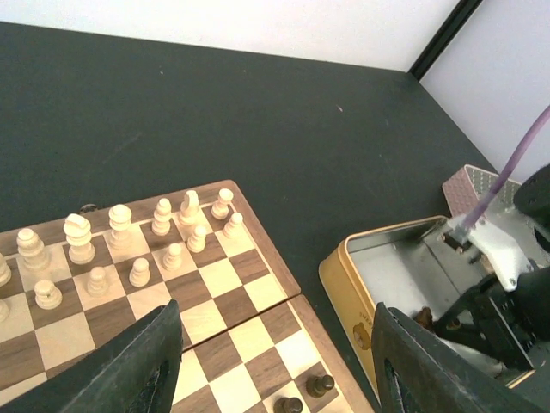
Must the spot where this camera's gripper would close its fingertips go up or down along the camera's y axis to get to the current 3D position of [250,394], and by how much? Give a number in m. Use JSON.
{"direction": "down", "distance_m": 0.107}

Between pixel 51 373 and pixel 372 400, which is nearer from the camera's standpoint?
pixel 51 373

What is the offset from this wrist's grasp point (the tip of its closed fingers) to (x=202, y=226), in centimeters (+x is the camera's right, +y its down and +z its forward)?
(-6.5, -1.8, 19.8)

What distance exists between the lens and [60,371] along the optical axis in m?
0.22

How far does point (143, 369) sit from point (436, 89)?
0.91 metres

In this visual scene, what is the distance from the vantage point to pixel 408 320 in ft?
0.26

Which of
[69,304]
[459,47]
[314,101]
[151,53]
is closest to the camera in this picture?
[69,304]

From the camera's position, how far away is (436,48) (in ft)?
2.58

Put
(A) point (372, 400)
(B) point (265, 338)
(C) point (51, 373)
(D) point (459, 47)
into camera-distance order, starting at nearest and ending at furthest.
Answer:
1. (C) point (51, 373)
2. (B) point (265, 338)
3. (A) point (372, 400)
4. (D) point (459, 47)

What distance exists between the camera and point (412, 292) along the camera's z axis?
0.40 m

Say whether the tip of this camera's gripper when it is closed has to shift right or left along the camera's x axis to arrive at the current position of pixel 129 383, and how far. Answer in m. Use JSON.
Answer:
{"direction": "left", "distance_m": 0.029}

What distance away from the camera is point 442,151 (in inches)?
24.99

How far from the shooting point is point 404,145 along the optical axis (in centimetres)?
59.5

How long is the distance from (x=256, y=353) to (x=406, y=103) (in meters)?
0.61

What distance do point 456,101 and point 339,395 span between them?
2.415 feet

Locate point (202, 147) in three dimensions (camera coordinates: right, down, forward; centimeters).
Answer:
(-9.1, -7.6, 41.9)

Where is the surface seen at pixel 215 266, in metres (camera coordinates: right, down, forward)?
(-0.055, 0.052, 0.305)

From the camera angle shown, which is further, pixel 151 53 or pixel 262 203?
pixel 151 53

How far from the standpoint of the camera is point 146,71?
0.47 meters

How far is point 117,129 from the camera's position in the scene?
1.274 feet

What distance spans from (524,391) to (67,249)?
0.49m

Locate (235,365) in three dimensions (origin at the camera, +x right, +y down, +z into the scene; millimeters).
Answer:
(-31, 122, 262)

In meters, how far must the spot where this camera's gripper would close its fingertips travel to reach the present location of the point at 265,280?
0.22

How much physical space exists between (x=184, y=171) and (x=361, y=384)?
0.943 ft

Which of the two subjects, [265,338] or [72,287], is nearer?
[72,287]

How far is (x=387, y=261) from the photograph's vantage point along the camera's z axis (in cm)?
41.3

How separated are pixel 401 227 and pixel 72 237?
0.33 m
